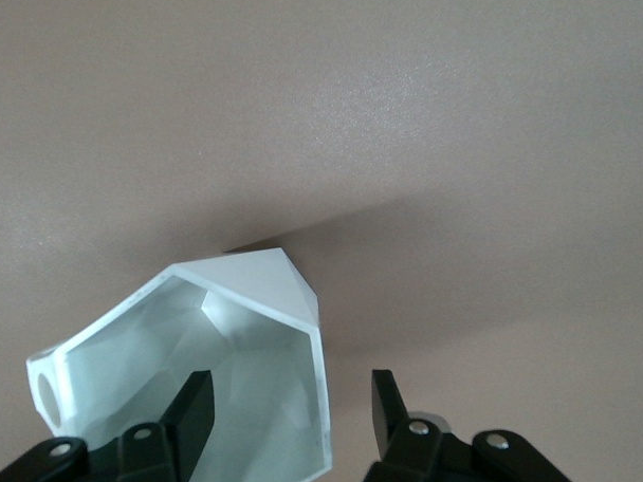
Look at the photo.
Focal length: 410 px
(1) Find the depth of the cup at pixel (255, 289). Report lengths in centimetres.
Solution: 14.6 centimetres or so.
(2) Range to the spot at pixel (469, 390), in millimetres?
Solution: Around 223 millimetres.
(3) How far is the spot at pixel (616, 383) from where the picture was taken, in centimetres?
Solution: The spot at pixel (616, 383) sits about 22.0 centimetres away.
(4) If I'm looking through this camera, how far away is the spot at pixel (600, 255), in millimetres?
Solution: The depth is 208 millimetres.
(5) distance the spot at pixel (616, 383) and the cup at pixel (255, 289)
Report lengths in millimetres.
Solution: 205 millimetres
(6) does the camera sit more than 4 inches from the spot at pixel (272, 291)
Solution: Yes
